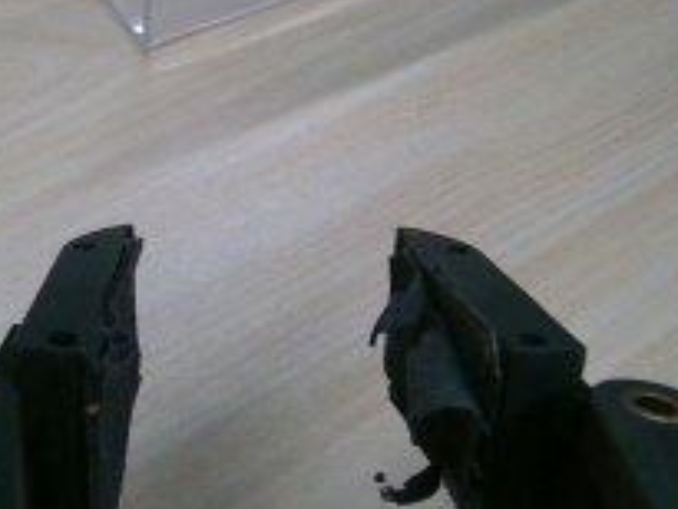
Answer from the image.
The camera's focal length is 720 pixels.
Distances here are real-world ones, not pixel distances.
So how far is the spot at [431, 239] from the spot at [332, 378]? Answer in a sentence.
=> The distance separating the spot at [431, 239] and the spot at [332, 378] is roughly 5.1 cm.
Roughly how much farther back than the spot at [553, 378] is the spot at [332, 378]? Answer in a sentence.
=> The distance from the camera to the spot at [332, 378] minus the distance to the spot at [553, 378] comes out to 6.6 cm.
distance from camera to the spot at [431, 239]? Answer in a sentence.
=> The spot at [431, 239] sits 10.1 cm from the camera.
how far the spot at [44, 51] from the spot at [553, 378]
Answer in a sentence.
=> The segment joining the spot at [44, 51] and the spot at [553, 378] has a length of 14.5 cm.
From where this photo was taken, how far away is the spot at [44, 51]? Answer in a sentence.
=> Measured from the camera, the spot at [44, 51] is 16.8 cm away.
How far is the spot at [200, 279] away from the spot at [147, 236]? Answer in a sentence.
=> Measured point to point, the spot at [200, 279] and the spot at [147, 236] are 1.5 cm apart.
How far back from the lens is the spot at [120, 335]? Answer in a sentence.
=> The spot at [120, 335] sits 8.3 cm from the camera.
